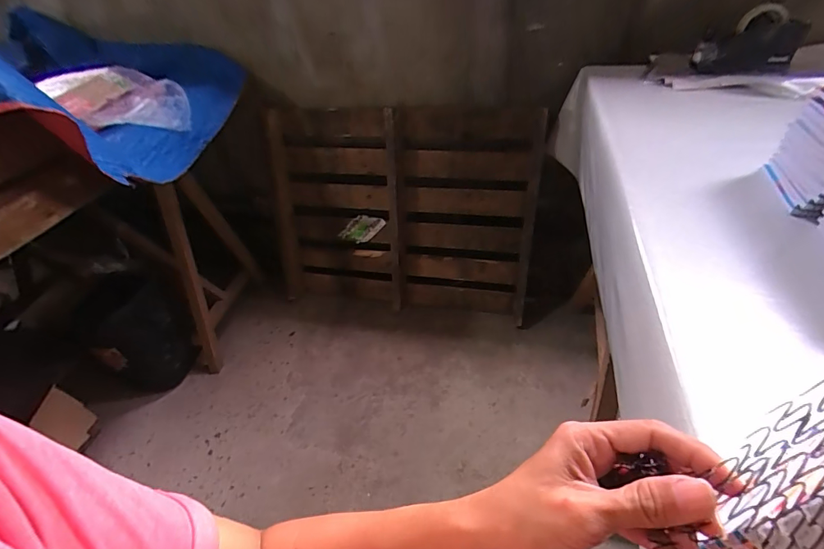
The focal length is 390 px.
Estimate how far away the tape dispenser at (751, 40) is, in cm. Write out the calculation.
Edge pixels: (693, 70), (787, 9)
Real size ≈ 26.8 cm
Size in the image = sqrt((787 - 693)^2 + (70 - 9)^2) = 112 px
Distance from the camera = focal length * real size / size in the image = 390 * 26.8 / 112 = 93.3 cm
